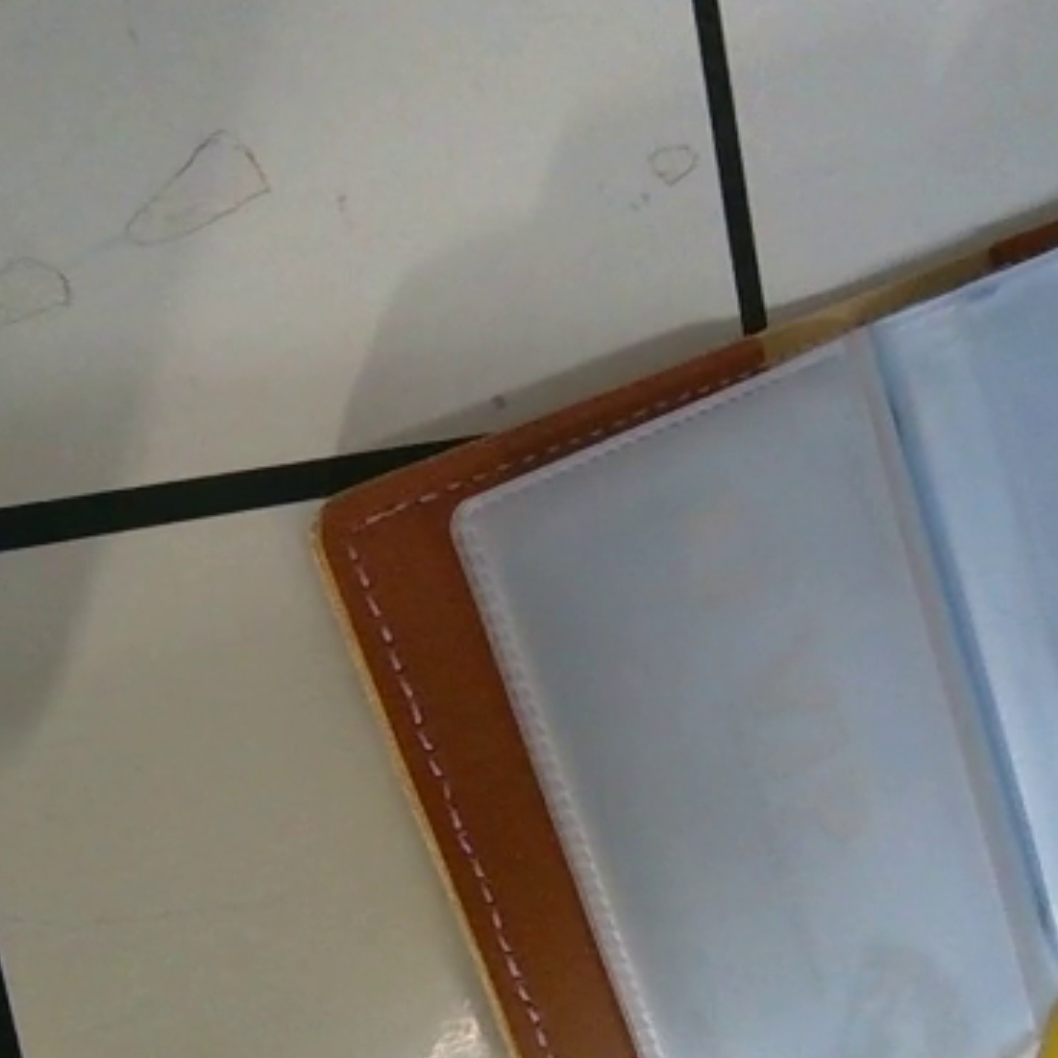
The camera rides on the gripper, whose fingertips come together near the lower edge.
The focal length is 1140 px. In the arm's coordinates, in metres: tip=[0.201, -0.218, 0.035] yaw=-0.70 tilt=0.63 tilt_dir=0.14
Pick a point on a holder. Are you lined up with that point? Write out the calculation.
Holder: at (892, 748)
Where the gripper would land, going straight down: (348, 961)
Offset right in the picture ~ 0.067 m
Offset up in the picture ~ 0.020 m
Picture right, in the arm's axes = (cos(yaw), sin(yaw)) = (cos(-0.70), sin(-0.70)) = (0.765, -0.644)
Picture up, in the arm's axes = (-sin(yaw), cos(yaw)) = (0.644, 0.765)
Move = offset right * picture right + offset up * picture up = 0.067 * (0.765, -0.644) + 0.020 * (0.644, 0.765) = (0.064, -0.028) m
New position = tip + move = (0.201, -0.218) + (0.064, -0.028) = (0.265, -0.246) m
Distance to move = sqrt(0.064**2 + (-0.028)**2) = 0.070 m
Lined up (within 0.02 m)? 0.070 >= 0.02, so no
